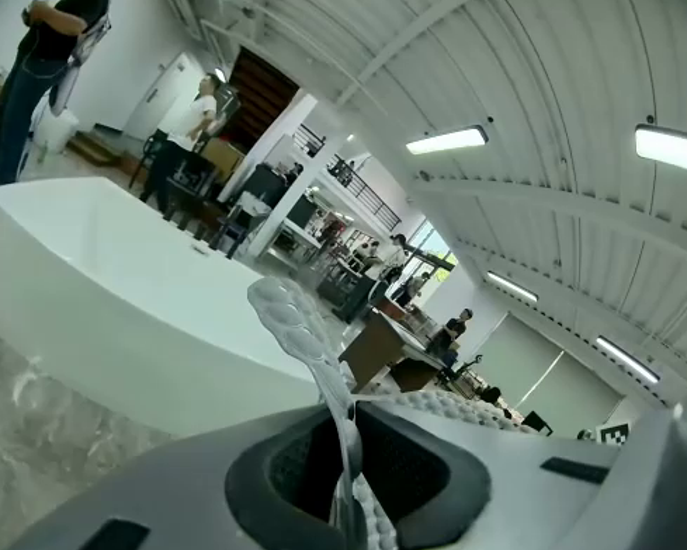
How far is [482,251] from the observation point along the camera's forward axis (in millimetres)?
3913

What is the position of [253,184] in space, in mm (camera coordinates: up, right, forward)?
(1459, -1422, 3138)

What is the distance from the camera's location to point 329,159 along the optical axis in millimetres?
3166

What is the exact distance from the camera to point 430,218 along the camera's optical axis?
4.152 m

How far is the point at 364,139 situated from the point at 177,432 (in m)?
4.042

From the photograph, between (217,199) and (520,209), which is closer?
(520,209)

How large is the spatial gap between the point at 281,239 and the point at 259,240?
1.870 feet

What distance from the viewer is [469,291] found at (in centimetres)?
480.8

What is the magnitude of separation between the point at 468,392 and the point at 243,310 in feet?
17.988

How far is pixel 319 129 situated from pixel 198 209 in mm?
3570

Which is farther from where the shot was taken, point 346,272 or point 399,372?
point 346,272

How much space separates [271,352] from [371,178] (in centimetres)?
537.2

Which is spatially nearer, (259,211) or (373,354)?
(373,354)

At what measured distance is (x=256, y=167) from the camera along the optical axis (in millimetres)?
3136

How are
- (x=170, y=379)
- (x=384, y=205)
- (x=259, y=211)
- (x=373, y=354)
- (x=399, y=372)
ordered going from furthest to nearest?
(x=384, y=205)
(x=259, y=211)
(x=399, y=372)
(x=373, y=354)
(x=170, y=379)

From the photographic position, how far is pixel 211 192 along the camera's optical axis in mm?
2965

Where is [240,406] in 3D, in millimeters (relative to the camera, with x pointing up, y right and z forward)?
(-469, -378, 639)

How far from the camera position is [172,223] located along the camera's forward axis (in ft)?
3.132

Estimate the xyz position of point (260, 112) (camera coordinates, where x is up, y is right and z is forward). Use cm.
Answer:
(313.0, -157.8, 343.0)

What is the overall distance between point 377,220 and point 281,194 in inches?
109.82

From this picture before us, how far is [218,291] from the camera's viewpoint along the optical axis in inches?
30.45

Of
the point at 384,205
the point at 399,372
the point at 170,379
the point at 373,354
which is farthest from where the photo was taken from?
the point at 384,205

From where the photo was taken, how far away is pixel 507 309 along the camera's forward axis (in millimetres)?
4205
